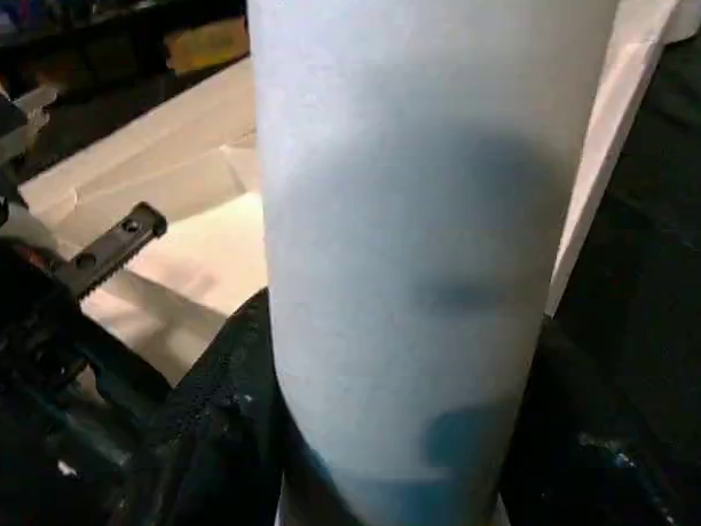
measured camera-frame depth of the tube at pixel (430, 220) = 49 mm
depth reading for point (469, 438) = 64 mm
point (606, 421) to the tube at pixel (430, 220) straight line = 39 mm
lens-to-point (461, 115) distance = 44 mm
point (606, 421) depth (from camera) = 61 mm
